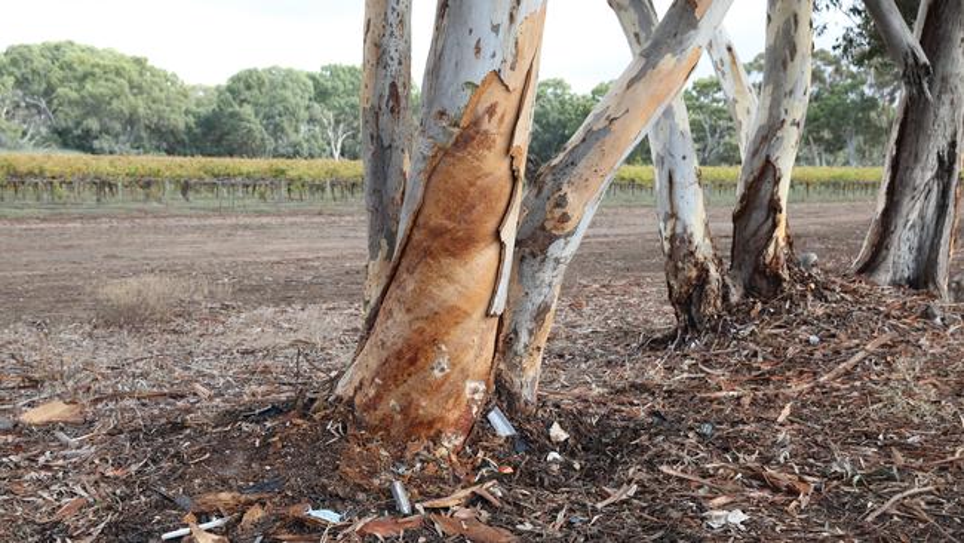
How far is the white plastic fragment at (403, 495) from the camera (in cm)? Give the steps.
Endpoints: (395, 479), (406, 515)
Physical span: about 13.6 cm
Span in the image = sqrt((406 - 395)^2 + (515 - 479)^2) = 38 px
Focal length: about 870 px
Depth = focal length * physical span / span in the image = 870 * 13.6 / 38 = 311.4 cm
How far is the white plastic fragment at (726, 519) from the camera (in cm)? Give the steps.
Endpoints: (705, 519), (749, 519)
Physical span: about 16.6 cm
Span in the image = 749 - 705 = 44 px
Depth = focal length * physical span / span in the image = 870 * 16.6 / 44 = 328.2 cm
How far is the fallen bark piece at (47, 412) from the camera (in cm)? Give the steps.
Endpoints: (18, 416), (83, 411)
Physical span: about 32.5 cm
Span in the image = sqrt((83 - 18)^2 + (416 - 411)^2) = 65 px
Depth = focal length * physical span / span in the image = 870 * 32.5 / 65 = 435.0 cm
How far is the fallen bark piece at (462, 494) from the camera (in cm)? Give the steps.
Endpoints: (417, 503), (497, 497)
Physical span: about 30.2 cm
Span in the image = sqrt((497 - 417)^2 + (503 - 497)^2) = 80 px
Depth = focal length * physical span / span in the image = 870 * 30.2 / 80 = 328.4 cm
